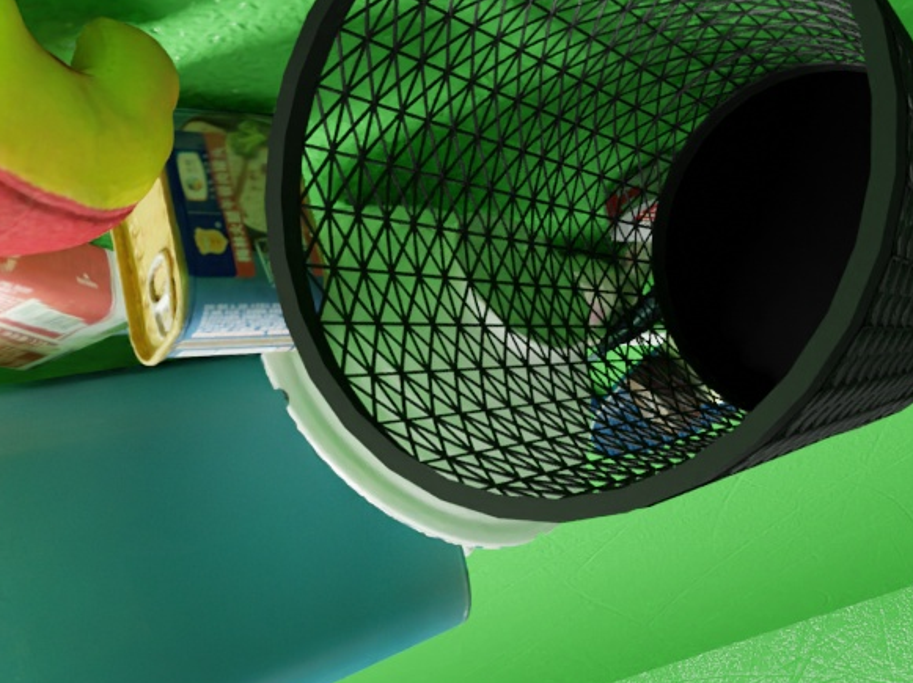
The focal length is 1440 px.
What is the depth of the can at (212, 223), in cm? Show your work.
Edges: (201, 111), (201, 357)
Actual size ~ 9.3 cm
Apparent size = 357 - 111 = 246 px
Depth = focal length * actual size / apparent size = 1440 * 9.3 / 246 = 54.4 cm
